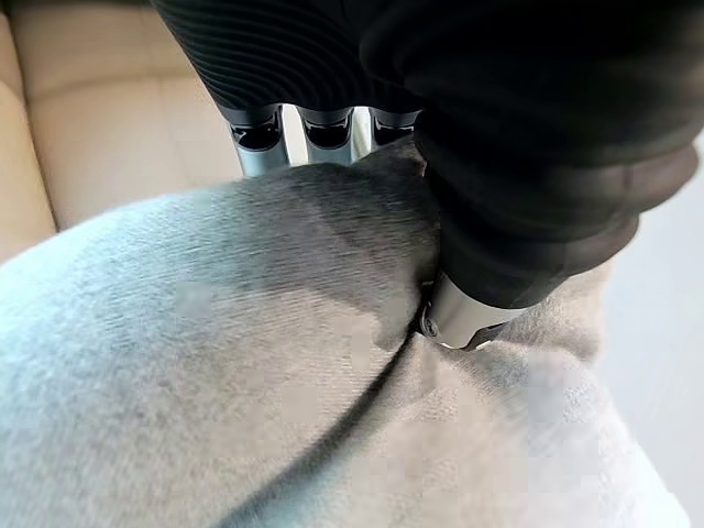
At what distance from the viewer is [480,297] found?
0.07 meters

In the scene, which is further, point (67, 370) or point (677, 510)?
point (677, 510)

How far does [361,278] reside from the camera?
2.93 inches

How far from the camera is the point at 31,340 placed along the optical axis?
0.08 m

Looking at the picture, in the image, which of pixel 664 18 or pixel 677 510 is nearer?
pixel 664 18

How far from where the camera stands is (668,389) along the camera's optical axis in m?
0.39

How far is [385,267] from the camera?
0.247 feet

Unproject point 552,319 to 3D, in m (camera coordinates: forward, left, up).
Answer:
(0.106, -0.059, -0.011)

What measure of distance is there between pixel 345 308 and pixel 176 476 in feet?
0.21

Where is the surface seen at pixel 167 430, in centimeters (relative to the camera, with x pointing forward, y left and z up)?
(8.4, 4.7, -3.6)

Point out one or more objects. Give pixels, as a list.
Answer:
- grey cloth (219,374)

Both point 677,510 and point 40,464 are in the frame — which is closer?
point 40,464

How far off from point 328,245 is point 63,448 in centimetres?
7.6

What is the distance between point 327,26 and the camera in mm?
64

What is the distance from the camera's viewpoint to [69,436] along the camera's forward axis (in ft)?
0.26

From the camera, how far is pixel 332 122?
11.3 centimetres

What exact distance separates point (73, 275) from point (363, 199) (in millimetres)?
70

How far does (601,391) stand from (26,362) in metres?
0.15
